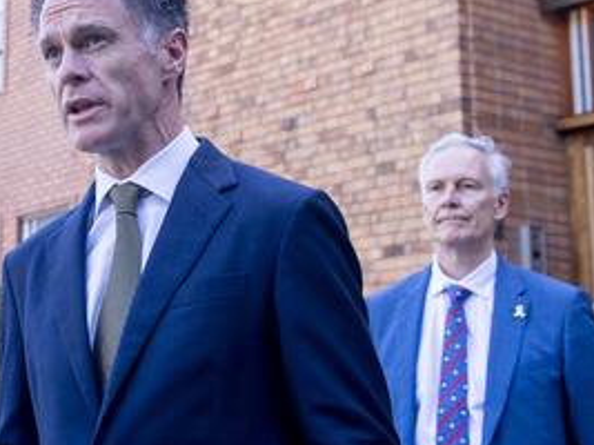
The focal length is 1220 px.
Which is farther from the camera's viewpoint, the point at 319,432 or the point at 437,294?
the point at 437,294

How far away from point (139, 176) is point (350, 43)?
22.3 ft

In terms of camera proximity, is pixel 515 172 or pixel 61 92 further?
pixel 515 172

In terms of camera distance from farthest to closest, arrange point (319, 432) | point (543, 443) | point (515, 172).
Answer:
point (515, 172), point (543, 443), point (319, 432)

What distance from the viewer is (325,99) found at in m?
8.93

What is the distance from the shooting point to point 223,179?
83.8 inches

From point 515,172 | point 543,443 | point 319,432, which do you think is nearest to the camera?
point 319,432

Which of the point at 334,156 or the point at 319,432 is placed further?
the point at 334,156

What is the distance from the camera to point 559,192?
8.67 meters

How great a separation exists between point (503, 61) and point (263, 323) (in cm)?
673

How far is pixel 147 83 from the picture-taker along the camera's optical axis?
2.15 m

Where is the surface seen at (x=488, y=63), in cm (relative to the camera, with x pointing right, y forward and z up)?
(127, 834, 107)

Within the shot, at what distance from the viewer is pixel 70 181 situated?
13.1m

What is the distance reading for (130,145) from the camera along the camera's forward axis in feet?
7.09

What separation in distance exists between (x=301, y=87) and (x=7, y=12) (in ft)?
21.8

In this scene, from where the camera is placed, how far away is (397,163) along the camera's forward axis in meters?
8.41

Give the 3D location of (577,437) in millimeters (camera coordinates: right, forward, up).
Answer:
(791, 3622, -610)

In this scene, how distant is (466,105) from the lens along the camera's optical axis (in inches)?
320

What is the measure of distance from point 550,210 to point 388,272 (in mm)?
1203

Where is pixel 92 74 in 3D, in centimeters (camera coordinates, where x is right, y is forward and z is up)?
(-36, 211, 26)

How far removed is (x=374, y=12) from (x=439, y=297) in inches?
202

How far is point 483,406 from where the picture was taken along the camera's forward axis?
359cm

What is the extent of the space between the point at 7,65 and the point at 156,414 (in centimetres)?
1312
